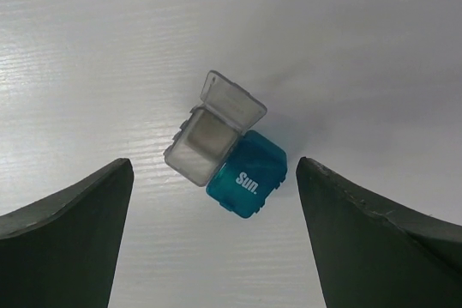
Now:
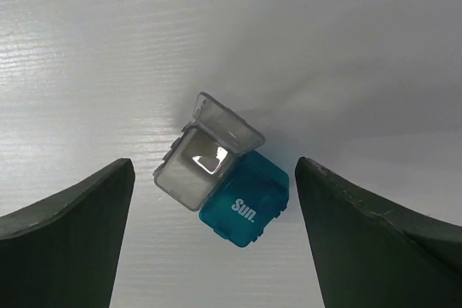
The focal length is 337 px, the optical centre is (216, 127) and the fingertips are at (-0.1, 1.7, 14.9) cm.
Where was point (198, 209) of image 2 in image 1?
[205, 184]
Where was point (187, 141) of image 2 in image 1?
[194, 123]
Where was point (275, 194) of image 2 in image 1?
[275, 167]
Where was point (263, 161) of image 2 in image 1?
[263, 140]
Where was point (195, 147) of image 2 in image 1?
[200, 130]
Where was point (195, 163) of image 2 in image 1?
[201, 145]
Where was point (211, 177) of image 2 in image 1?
[216, 157]
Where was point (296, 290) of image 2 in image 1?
[294, 262]
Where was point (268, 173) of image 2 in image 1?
[268, 149]
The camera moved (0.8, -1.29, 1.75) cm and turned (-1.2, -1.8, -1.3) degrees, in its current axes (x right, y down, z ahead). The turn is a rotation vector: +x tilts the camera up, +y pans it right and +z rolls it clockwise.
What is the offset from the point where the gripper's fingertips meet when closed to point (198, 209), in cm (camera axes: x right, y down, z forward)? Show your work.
Same point in image 1: (205, 184)
Lens distortion: small
Without the rotation = (205, 184) rotated by (1.2, 1.8, 1.3) degrees = (214, 177)
Parallax in y = 177 - 209 = -32 px
Pixels from centre = 177 - 127 = 50 px
Depth = (focal length * move down - pixels from centre * move ahead) / parallax = (337 * (-1.29) - 50 * 1.75) / (-32) = (-434.73 - 87.5) / (-32) = -522.23 / (-32) = 16.3 cm
Right of the camera = (x - centre x) * depth / focal length = (198 - 216) * 16.3 / 337 = -0.9 cm
Down from the camera = (y - centre y) * depth / focal length = (209 - 127) * 16.3 / 337 = 4.0 cm
From the fingertips = (right, down, depth) - fingertips = (-0.9, 4.0, 16.3) - (-0.1, 1.7, 14.9) = (-0.8, 2.3, 1.4) cm
If I closed now, would that point be between the fingertips? no
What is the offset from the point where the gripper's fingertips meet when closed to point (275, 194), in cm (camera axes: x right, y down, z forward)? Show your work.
Same point in image 1: (275, 167)
Lens distortion: small
Without the rotation = (275, 167) rotated by (1.2, 1.8, 1.3) degrees = (285, 162)
Parallax in y = 162 - 194 = -32 px
Pixels from centre = 162 - 127 = 35 px
Depth = (focal length * move down - pixels from centre * move ahead) / parallax = (337 * (-1.29) - 35 * 1.75) / (-32) = (-434.73 - 61.25) / (-32) = -495.98 / (-32) = 15.5 cm
Right of the camera = (x - centre x) * depth / focal length = (275 - 216) * 15.5 / 337 = 2.7 cm
Down from the camera = (y - centre y) * depth / focal length = (194 - 127) * 15.5 / 337 = 3.1 cm
From the fingertips = (right, down, depth) - fingertips = (2.7, 3.1, 15.5) - (-0.1, 1.7, 14.9) = (2.8, 1.4, 0.6) cm
If I closed now, would that point be between the fingertips? maybe
